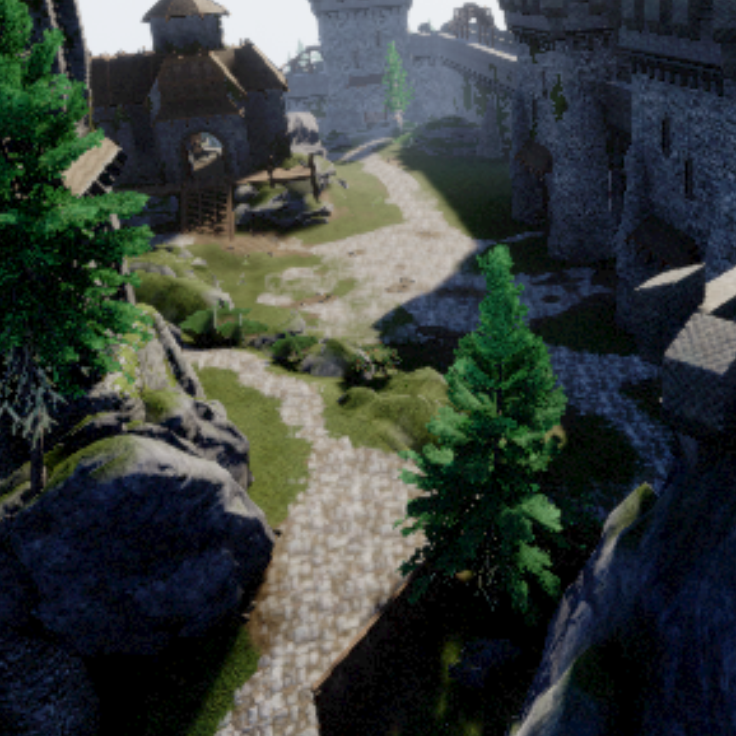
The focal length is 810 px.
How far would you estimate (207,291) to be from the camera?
4341cm

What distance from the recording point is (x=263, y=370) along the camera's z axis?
3744 centimetres

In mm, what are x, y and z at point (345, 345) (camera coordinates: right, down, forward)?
(-798, -1267, 37583)

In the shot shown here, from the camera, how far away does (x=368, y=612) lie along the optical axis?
25347 millimetres

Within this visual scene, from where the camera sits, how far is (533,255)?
170 feet

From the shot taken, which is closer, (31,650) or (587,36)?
(31,650)

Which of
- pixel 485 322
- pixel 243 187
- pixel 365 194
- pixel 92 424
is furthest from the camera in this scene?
pixel 365 194

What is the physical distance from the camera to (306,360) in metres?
38.0

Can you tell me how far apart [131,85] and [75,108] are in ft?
155

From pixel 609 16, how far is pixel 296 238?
29335 millimetres

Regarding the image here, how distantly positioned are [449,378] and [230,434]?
8812 mm

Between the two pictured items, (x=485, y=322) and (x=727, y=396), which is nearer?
(x=727, y=396)

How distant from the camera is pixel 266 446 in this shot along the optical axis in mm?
31667

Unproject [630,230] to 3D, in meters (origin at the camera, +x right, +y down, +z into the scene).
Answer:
(13.07, -6.78, 38.64)

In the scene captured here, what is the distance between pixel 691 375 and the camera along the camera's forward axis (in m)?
15.4

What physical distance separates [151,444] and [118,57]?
161 ft

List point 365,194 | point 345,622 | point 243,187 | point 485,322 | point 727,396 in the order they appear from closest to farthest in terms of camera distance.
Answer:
1. point 727,396
2. point 485,322
3. point 345,622
4. point 243,187
5. point 365,194

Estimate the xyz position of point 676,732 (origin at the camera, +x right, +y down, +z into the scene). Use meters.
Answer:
(5.50, 6.21, 15.12)

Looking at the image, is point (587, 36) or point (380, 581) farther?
point (587, 36)

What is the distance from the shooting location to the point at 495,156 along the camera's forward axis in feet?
251

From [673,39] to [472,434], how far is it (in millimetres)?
19198

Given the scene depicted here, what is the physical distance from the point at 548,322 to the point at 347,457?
16862 millimetres

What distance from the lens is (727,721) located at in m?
13.8
